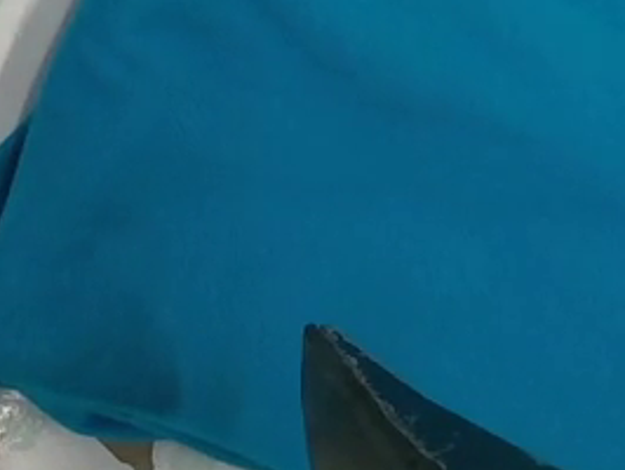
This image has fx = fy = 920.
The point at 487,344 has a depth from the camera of 9.7 inches.
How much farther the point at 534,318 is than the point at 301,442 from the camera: 1.4 inches.
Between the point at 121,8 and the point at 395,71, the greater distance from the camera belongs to the point at 395,71.
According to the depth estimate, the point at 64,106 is 7.1 inches from the camera.
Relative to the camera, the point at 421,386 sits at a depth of 9.3 inches.
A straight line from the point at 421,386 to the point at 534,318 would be 1.6 inches long.
